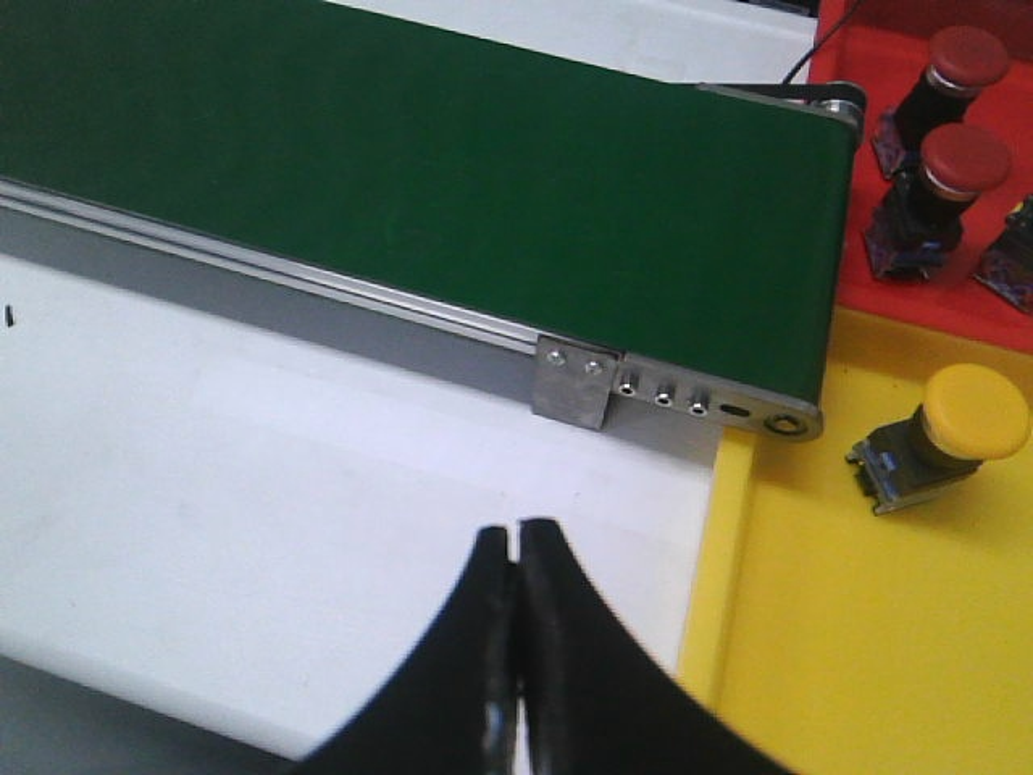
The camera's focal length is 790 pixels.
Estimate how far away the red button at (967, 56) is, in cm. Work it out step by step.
Actual span ≈ 3.6 cm
Opposite edges: (932, 56), (1007, 56)
Apparent span = 1007 − 932 = 75 px
Depth = focal length × actual span / apparent span = 790 × 3.6 / 75 = 37.9 cm
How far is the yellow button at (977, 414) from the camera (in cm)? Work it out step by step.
Actual span ≈ 3.6 cm
Opposite edges: (977, 365), (977, 459)
Apparent span = 459 − 365 = 94 px
Depth = focal length × actual span / apparent span = 790 × 3.6 / 94 = 30.3 cm
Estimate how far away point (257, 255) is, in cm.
33.0
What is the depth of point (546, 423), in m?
0.372
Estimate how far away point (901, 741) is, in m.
0.307
